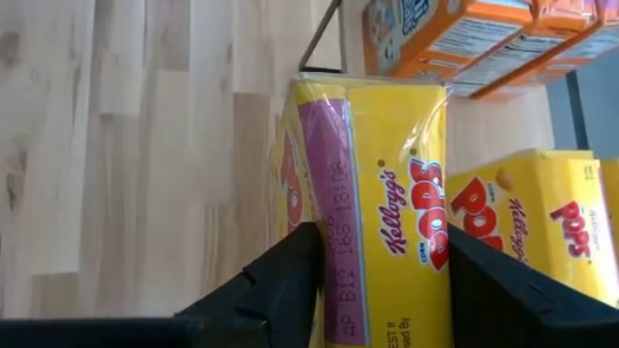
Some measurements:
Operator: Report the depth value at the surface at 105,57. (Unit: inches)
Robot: Roughly 15.4 inches.
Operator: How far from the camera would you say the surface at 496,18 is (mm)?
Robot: The surface at 496,18 sits about 179 millimetres away.
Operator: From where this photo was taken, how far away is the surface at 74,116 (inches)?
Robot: 14.8 inches.
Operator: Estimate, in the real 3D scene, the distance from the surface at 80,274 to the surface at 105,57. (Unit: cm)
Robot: Best guess: 20.6 centimetres.
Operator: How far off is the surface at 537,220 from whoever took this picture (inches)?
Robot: Depth: 6.6 inches.
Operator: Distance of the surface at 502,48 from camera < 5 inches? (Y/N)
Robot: N
